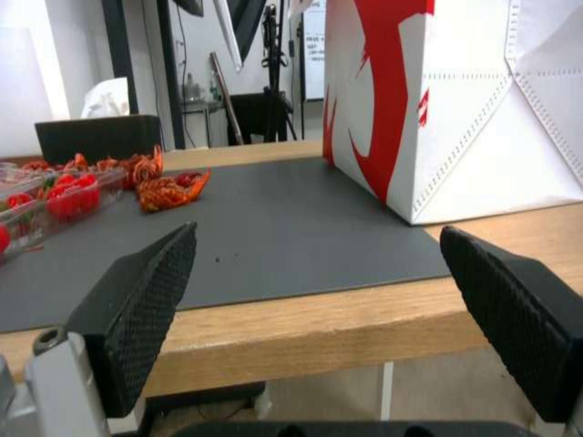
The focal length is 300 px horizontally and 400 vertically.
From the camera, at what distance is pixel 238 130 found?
2688 mm

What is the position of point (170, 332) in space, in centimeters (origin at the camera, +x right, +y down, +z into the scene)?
(-7.2, 4.9, 17.3)

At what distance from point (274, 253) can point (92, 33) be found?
91.7 cm

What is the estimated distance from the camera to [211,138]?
2.014m

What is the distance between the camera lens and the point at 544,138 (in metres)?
0.271

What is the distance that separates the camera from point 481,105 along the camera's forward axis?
0.828 feet

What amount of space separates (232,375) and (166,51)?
1.319 meters

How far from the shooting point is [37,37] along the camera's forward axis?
2.174ft

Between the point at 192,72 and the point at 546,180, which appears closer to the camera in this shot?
the point at 546,180

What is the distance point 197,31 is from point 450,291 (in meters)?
2.882

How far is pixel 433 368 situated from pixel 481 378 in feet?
0.607

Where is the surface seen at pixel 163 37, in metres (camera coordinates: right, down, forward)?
(-0.528, -0.568, 1.201)

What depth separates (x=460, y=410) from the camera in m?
1.108

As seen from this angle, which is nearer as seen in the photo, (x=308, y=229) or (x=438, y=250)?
(x=438, y=250)

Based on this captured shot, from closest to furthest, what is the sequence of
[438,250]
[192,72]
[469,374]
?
[438,250] < [469,374] < [192,72]

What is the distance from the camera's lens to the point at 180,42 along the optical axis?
8.084 feet

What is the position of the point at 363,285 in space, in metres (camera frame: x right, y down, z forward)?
(0.047, 0.032, 0.196)

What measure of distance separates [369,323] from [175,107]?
1.408 meters

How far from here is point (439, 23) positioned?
0.227m

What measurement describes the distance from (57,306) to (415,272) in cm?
24.7

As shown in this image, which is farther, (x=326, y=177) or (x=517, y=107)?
(x=326, y=177)

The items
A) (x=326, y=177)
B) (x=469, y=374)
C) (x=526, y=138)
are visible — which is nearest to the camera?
(x=526, y=138)

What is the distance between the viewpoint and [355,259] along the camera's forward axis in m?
0.224
